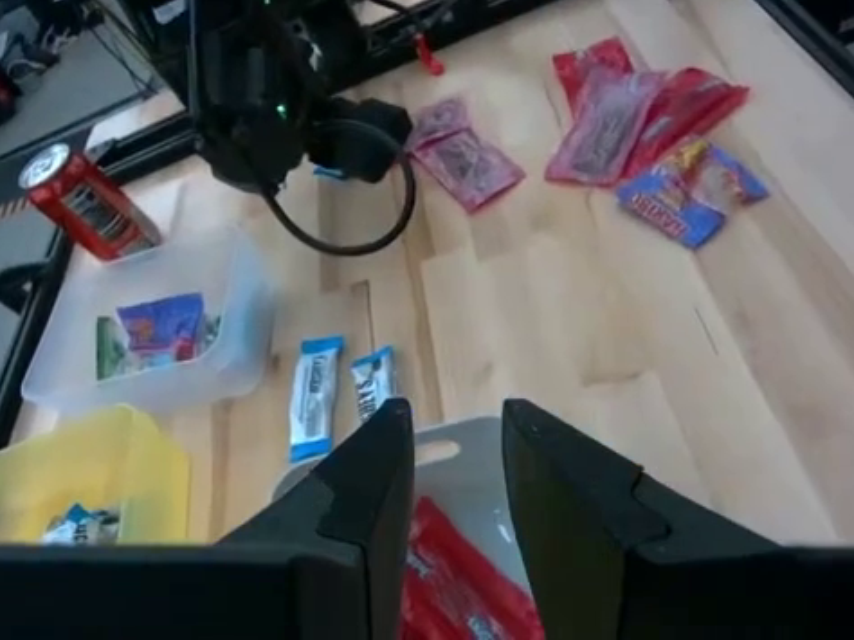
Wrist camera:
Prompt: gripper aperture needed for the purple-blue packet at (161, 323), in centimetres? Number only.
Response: 4.5

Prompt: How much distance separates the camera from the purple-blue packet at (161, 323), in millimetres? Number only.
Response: 490

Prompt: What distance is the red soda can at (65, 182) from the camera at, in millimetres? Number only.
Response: 517

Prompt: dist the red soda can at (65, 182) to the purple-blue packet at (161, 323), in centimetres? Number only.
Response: 16.1

